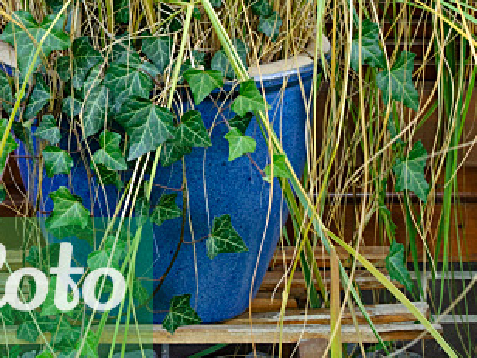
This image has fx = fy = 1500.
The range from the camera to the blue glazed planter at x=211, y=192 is 187 cm.
